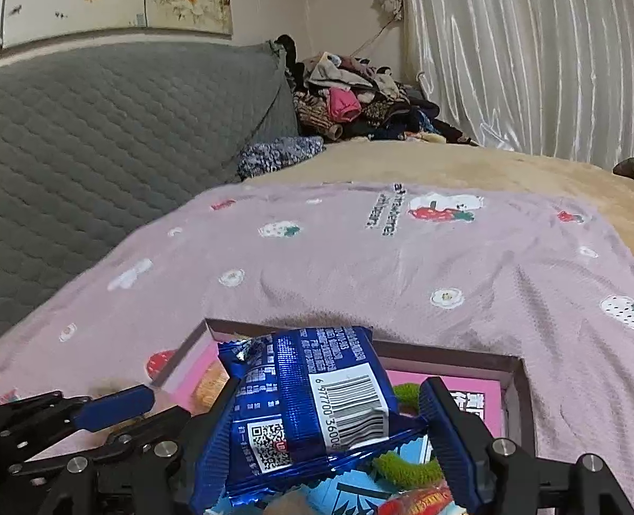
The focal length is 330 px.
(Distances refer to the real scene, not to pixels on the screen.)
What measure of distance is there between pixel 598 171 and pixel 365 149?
98.2 cm

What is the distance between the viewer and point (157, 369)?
301mm

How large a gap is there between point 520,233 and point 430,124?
1.50 m

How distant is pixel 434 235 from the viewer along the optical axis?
458 mm

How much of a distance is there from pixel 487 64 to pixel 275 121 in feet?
5.00

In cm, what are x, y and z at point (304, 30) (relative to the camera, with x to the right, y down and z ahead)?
(-12.4, -175.4, 205.0)

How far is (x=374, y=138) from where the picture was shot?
5.033 ft

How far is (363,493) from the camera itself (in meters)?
0.17

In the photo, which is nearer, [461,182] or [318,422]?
[318,422]

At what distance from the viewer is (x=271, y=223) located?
571 mm

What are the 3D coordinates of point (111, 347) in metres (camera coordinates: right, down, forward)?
(-0.258, 0.102, 0.335)

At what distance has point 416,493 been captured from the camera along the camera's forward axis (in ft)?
0.45

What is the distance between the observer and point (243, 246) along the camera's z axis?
1.650 ft

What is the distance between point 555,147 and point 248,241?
7.720 ft

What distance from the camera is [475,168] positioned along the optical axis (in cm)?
87.1

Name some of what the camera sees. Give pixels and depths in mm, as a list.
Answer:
- blue snack packet [317, 400]: 91 mm

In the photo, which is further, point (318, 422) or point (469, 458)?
point (318, 422)

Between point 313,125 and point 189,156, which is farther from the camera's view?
point 313,125
